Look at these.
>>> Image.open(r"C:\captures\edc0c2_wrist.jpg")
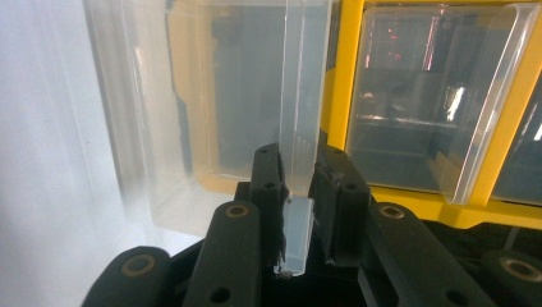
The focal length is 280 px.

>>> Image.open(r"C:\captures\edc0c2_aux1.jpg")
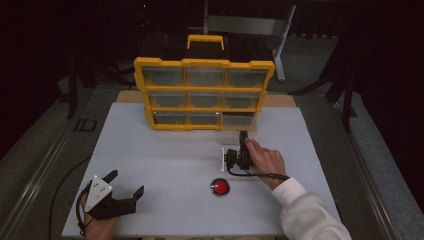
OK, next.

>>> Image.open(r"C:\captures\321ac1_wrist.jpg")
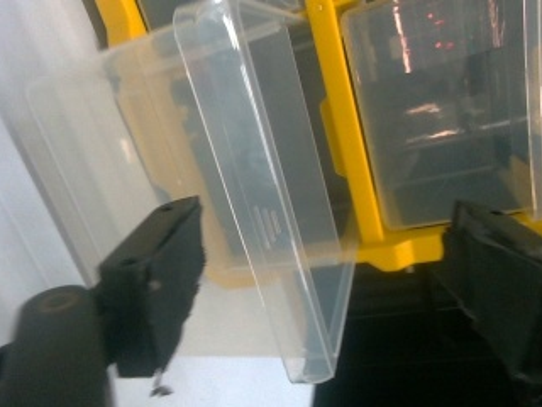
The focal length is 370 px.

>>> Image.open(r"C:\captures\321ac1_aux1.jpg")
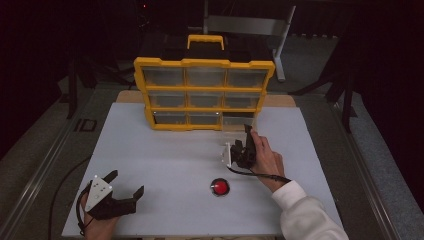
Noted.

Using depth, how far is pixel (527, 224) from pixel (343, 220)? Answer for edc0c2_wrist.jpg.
roughly 17.3 centimeters
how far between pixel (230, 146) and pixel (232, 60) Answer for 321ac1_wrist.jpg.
roughly 2.1 centimeters
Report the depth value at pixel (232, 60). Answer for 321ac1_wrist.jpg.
roughly 9.0 centimeters
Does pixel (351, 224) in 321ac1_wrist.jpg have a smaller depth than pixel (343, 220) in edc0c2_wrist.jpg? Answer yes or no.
no
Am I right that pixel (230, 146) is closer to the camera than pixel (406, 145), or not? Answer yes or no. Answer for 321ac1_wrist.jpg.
yes
